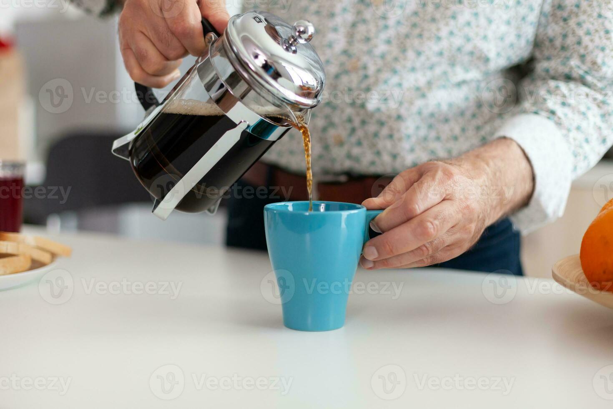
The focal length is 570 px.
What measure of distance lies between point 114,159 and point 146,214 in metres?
0.96

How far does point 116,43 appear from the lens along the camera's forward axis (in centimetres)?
276

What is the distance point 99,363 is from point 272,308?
0.21 m

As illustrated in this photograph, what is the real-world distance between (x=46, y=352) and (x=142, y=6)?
399 mm

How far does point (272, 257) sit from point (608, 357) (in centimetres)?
31

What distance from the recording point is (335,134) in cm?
92

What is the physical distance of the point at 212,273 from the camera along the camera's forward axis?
2.50 feet

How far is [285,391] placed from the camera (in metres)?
0.42

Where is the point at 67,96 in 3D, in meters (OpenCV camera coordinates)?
(-1.25, -0.56, 2.98)

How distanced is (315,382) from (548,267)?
208cm

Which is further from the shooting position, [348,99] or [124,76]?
[124,76]

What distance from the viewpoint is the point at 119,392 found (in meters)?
0.41

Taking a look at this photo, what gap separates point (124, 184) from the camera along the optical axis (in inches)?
78.8

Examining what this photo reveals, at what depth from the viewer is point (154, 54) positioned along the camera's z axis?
673 mm

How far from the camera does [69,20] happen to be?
9.55 feet

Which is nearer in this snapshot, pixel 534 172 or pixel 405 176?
pixel 405 176

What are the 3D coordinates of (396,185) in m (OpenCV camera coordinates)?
(0.10, -0.02, 0.60)

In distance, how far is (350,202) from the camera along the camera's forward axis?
90 centimetres

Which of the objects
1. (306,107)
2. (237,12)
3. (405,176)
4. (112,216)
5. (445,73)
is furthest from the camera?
(112,216)

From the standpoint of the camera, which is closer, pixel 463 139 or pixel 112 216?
pixel 463 139

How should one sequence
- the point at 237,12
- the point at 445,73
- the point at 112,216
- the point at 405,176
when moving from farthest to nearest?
the point at 112,216
the point at 237,12
the point at 445,73
the point at 405,176

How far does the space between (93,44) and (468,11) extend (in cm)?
240

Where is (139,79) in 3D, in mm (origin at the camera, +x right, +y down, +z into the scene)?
(-206, -153, 701)
